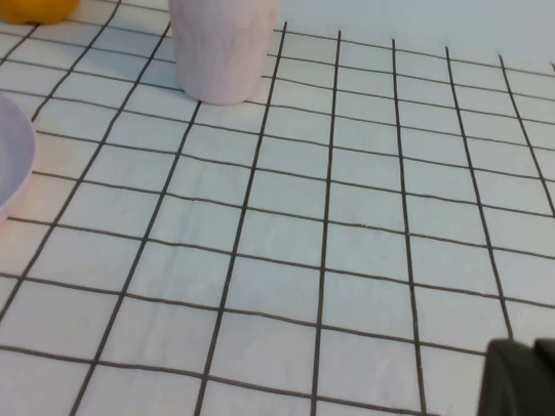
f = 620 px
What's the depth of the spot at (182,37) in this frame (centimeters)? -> 42.5cm.
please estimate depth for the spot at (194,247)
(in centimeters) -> 35.3cm.
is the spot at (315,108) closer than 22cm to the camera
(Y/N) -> N.
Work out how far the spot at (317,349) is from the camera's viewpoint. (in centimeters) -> 31.4cm.
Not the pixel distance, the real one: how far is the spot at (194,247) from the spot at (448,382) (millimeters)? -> 154mm.
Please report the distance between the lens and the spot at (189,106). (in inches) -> 17.9in.
